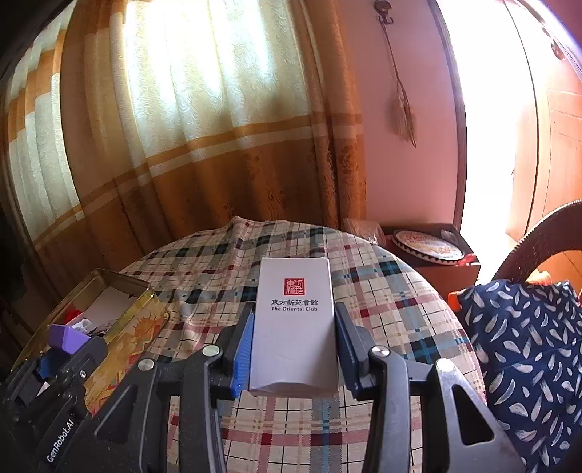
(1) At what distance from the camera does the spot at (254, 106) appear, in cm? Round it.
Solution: Roughly 51cm.
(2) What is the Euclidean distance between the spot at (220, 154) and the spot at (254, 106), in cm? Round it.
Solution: Roughly 17cm.
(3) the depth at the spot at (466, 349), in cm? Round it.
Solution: Roughly 13cm.
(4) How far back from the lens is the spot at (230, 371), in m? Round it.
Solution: Roughly 0.07m.
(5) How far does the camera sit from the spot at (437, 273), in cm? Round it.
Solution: Roughly 54cm.
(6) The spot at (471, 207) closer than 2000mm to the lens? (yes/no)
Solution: Yes.
